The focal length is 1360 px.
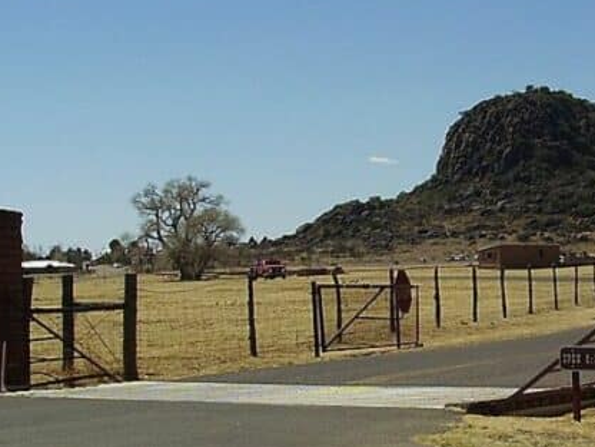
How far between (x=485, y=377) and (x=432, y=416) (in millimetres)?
5361

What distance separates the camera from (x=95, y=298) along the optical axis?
59.4 m

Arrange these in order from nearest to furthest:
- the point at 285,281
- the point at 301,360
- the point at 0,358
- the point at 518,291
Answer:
the point at 0,358 → the point at 301,360 → the point at 518,291 → the point at 285,281

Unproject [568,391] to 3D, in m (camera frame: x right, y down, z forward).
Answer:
(3.20, 1.99, 15.86)

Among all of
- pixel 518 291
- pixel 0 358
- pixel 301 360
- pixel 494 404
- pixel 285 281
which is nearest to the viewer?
pixel 494 404

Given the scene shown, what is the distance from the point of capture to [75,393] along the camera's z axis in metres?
19.2

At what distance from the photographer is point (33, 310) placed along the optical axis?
21049 millimetres

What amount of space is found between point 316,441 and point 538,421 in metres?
2.93

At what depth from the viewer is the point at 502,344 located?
1083 inches

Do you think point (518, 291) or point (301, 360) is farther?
point (518, 291)

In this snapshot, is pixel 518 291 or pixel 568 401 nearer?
pixel 568 401

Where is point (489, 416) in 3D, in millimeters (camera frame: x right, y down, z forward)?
(2119, 2123, 14847)

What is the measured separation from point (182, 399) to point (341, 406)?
2.61 meters

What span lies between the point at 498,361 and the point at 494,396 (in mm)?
6375

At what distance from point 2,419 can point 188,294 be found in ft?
156

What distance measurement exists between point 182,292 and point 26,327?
45.2m

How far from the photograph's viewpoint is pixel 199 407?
644 inches

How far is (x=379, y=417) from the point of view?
1455 centimetres

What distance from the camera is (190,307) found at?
48738 mm

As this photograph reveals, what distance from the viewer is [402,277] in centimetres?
2900

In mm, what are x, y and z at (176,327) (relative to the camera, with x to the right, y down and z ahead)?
(-3212, 2779, 36796)

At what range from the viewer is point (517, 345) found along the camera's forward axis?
26751 mm
